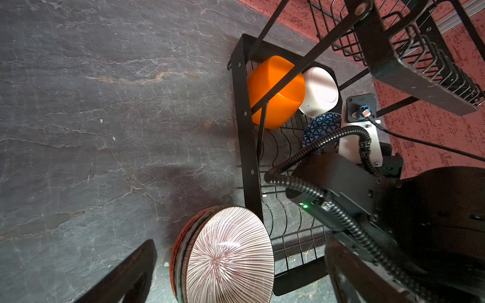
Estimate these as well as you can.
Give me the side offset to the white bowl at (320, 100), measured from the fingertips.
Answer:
Right by 17.6 cm
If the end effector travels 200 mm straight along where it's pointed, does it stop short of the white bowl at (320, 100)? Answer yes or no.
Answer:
Yes
